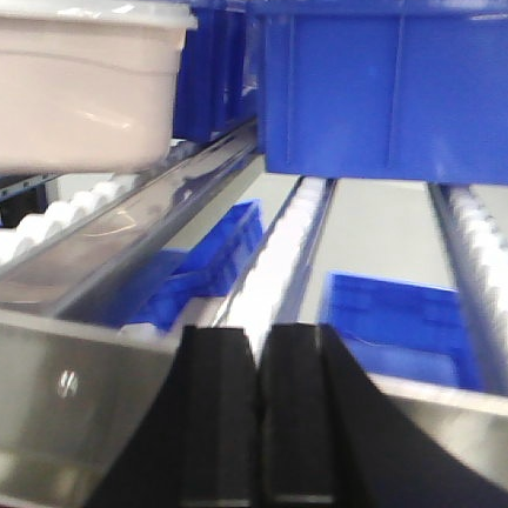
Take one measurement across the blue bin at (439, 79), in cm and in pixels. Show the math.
Physical size ≈ 16.4 cm
Endpoints: (437, 181), (442, 0)
Size in pixels = √((442 − 437)² + (181 − 0)²) = 181 px
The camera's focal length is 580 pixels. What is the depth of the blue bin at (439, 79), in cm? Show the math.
Distance from the camera = focal length × physical size ÷ size in pixels = 580 × 16.4 ÷ 181 = 52.6 cm
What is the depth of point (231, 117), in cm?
74.7
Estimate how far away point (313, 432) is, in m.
0.085
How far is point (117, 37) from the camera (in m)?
0.477
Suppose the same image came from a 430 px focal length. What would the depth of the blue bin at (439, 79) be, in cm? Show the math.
Distance from the camera = focal length × physical size ÷ size in pixels = 430 × 16.4 ÷ 181 = 39.0 cm
